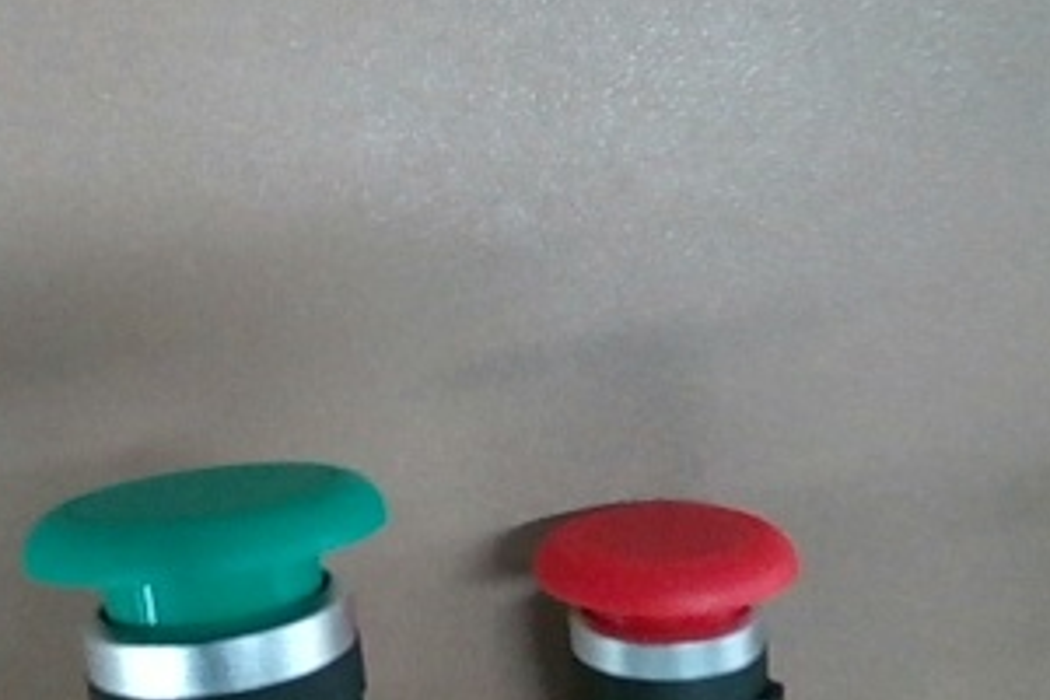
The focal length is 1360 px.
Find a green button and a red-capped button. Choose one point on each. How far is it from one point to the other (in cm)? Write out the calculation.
Green button: pixel (208, 547), depth ~ 13.4 cm
Red-capped button: pixel (666, 561), depth ~ 19.2 cm
Gap across the image ~ 6.0 cm
Depth gap = 19.2 - 13.4 = 5.8 cm
Straight-line distance = sqrt(gap across the image**2 + depth gap**2) = sqrt(6.0**2 + 5.8**2) = 8.3 cm
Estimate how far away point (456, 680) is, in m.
0.221
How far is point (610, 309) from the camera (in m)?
0.214
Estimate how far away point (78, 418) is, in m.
0.214
